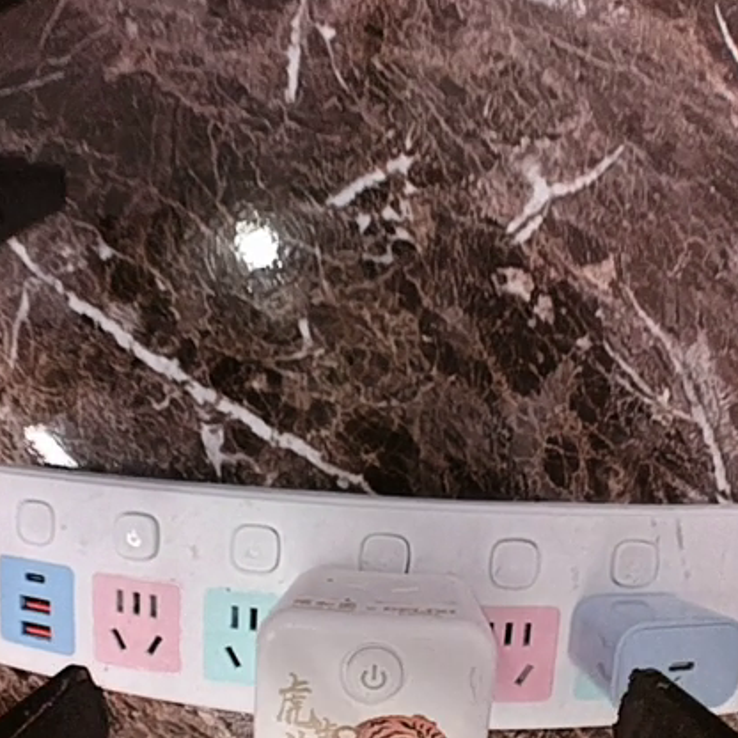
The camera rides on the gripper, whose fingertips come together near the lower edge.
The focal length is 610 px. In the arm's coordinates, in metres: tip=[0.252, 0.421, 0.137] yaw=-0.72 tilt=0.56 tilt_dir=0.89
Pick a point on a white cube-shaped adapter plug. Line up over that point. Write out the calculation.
White cube-shaped adapter plug: pixel (375, 664)
Spot straight below the gripper: (368, 653)
Error right in the image ≈ 0.002 m
Error up in the image ≈ -0.002 m
Image right, in the arm's axes = (cos(yaw), sin(yaw)) = (cos(-0.72), sin(-0.72)) = (0.752, -0.659)
Image up, in the arm's axes = (-sin(yaw), cos(yaw)) = (0.659, 0.752)
Move = error right × image right + error up × image up = 0.002 × (0.752, -0.659) + (-0.002) × (0.659, 0.752) = (0.000, -0.003) m
New position = tip + move = (0.252, 0.421) + (0.000, -0.003) = (0.252, 0.418) m
Length of the move = √(0.000² + (-0.003)²) = 0.003 m
Lined up already (within 0.02 m)? 0.003 < 0.02, so yes
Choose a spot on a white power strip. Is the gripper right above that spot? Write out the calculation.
White power strip: pixel (142, 580)
Spot straight below the gripper: (368, 653)
Error right in the image ≈ -0.078 m
Error up in the image ≈ 0.004 m
Image right, in the arm's axes = (cos(yaw), sin(yaw)) = (cos(-0.72), sin(-0.72)) = (0.752, -0.659)
Image up, in the arm's axes = (-sin(yaw), cos(yaw)) = (0.659, 0.752)
Move = error right × image right + error up × image up = -0.078 × (0.752, -0.659) + 0.004 × (0.659, 0.752) = (-0.056, 0.054) m
New position = tip + move = (0.252, 0.421) + (-0.056, 0.054) = (0.196, 0.475) m
Length of the move = √((-0.056)² + 0.054²) = 0.078 m
Lined up (within 0.02 m)? 0.078 ≥ 0.02, so no
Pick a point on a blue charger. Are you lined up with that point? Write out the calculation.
Blue charger: pixel (623, 634)
Spot straight below the gripper: (368, 653)
Error right in the image ≈ 0.067 m
Error up in the image ≈ -0.004 m
Image right, in the arm's axes = (cos(yaw), sin(yaw)) = (cos(-0.72), sin(-0.72)) = (0.752, -0.659)
Image up, in the arm's axes = (-sin(yaw), cos(yaw)) = (0.659, 0.752)
Move = error right × image right + error up × image up = 0.067 × (0.752, -0.659) + (-0.004) × (0.659, 0.752) = (0.048, -0.047) m
New position = tip + move = (0.252, 0.421) + (0.048, -0.047) = (0.300, 0.374) m
Length of the move = √(0.048² + (-0.047)²) = 0.067 m
Lined up (within 0.02 m)? 0.067 ≥ 0.02, so no
